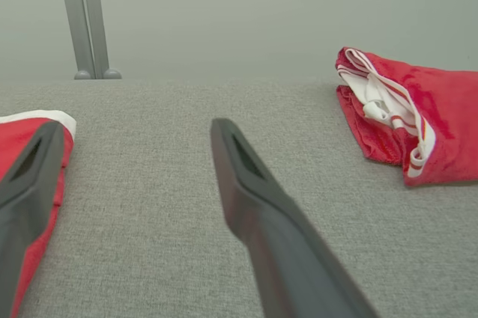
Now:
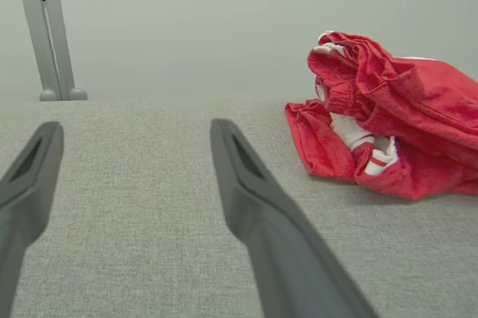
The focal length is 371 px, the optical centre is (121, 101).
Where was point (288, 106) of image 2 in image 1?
[338, 89]
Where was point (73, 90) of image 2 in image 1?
[108, 71]
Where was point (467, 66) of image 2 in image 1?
out of view
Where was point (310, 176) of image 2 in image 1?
[366, 158]
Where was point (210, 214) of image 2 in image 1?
hidden
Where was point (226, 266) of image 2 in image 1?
hidden
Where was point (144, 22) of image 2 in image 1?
[182, 5]
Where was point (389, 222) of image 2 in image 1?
[453, 206]
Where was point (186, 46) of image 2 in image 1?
[225, 30]
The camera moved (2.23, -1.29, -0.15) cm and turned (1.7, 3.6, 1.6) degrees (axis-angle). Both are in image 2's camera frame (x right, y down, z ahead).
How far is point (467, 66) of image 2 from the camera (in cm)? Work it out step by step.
In image 1: out of view, so can't triangulate
Estimated depth ≈ 72.7 cm
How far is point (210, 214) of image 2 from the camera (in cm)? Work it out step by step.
In image 1: hidden, so can't triangulate
Estimated depth ≈ 27.4 cm
